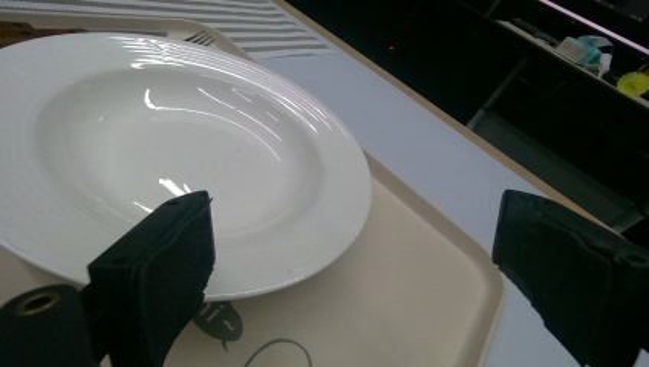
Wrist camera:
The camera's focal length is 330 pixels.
3D dist the plate @ column 175, row 146 to pixel column 484, row 120: 169 centimeters.
closer: pixel column 268, row 149 or pixel column 75, row 162: Pixel column 75, row 162.
Distance (pixel column 268, row 149, the tray @ column 398, row 298): 14 centimeters.
distance camera to the tray @ column 398, row 298: 20 centimeters.
camera depth of the plate @ column 175, row 146: 22 centimeters.
distant one of pixel column 98, row 103, pixel column 155, row 302: Pixel column 98, row 103.
depth reading for pixel column 619, row 25: 126 centimeters.
